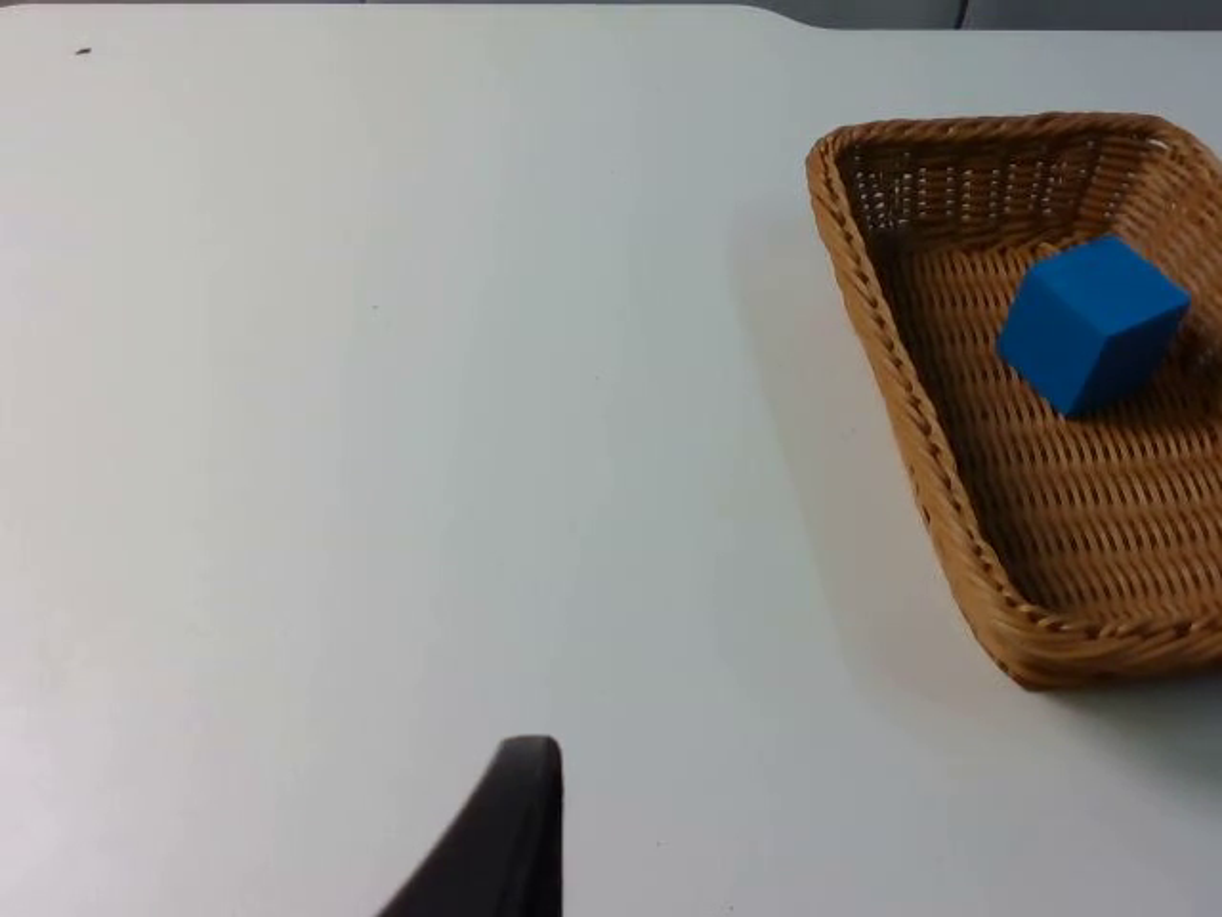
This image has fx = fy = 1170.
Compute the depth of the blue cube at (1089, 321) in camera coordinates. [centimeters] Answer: Approximately 48.8 centimeters
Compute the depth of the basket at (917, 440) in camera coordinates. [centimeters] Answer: Approximately 44.7 centimeters
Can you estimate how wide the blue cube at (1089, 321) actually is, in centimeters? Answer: Approximately 7.3 centimeters
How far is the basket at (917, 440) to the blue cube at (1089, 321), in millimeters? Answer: Approximately 103 millimeters
